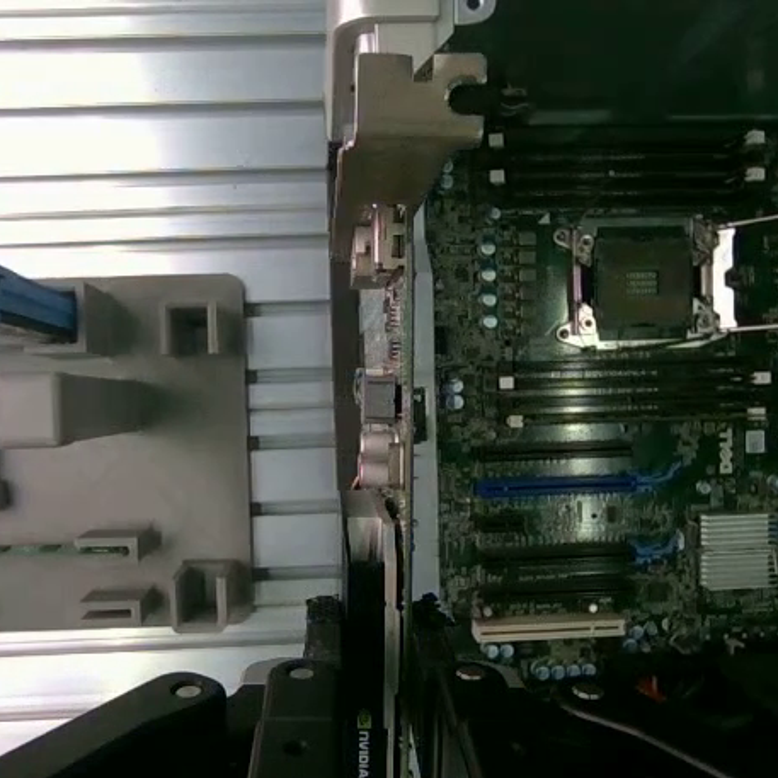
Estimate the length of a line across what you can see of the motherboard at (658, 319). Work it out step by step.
Physical span ≈ 30.4 cm
Edges: (655, 130), (664, 649)
Span in pixels = √((664 − 655)² + (649 − 130)²) = 519 px
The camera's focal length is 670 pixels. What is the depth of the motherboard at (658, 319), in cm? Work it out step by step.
Depth = focal length × physical span ÷ span in pixels = 670 × 30.4 ÷ 519 = 39.2 cm
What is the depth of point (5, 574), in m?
0.394
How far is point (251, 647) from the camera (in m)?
0.406
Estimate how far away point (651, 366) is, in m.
0.389
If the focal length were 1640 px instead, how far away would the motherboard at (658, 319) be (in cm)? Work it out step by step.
Depth = focal length × physical span ÷ span in pixels = 1640 × 30.4 ÷ 519 = 96.1 cm
